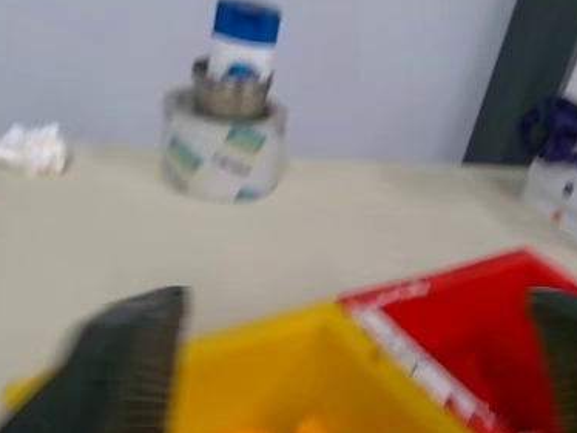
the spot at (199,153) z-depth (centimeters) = 44.5
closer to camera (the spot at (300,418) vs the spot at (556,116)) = spot at (300,418)
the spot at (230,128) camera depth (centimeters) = 43.8
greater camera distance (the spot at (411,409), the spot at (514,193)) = spot at (514,193)
